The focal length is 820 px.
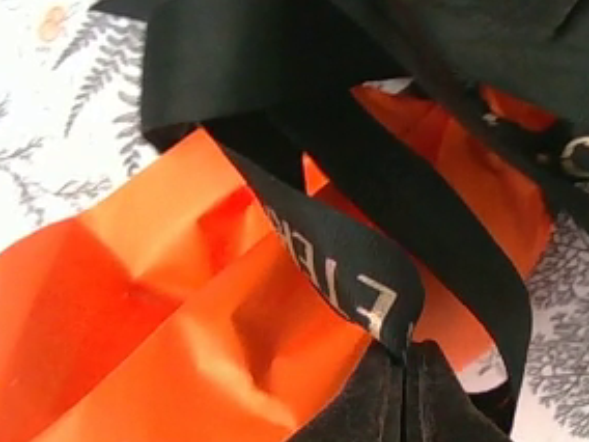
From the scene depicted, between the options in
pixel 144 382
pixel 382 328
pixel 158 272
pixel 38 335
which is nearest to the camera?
pixel 382 328

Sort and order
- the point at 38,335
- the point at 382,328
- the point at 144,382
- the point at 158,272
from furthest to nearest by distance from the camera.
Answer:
the point at 158,272 → the point at 38,335 → the point at 144,382 → the point at 382,328

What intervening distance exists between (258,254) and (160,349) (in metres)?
0.03

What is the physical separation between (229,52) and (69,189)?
15.4 cm

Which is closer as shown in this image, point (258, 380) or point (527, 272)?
point (258, 380)

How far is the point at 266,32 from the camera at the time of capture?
0.546ft

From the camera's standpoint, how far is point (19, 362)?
7.27 inches

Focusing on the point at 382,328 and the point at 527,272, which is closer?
the point at 382,328

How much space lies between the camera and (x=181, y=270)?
0.21 meters

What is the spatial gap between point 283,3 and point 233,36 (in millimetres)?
12

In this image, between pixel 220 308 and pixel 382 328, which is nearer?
pixel 382 328

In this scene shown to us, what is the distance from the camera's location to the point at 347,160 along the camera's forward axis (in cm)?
16.7

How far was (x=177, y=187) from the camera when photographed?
209 mm

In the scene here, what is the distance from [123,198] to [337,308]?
8.7cm

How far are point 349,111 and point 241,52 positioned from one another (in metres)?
0.03

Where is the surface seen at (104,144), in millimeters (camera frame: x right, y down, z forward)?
(-65, -27, 301)

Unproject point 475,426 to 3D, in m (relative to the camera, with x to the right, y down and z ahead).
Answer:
(0.022, 0.025, 0.096)

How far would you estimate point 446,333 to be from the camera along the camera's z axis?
169mm

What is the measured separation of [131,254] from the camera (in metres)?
0.21

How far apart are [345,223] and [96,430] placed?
59 mm

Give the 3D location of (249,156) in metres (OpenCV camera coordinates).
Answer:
(-0.008, -0.013, 0.168)

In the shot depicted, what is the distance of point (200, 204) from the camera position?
8.13 inches

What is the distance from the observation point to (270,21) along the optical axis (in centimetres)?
16.6
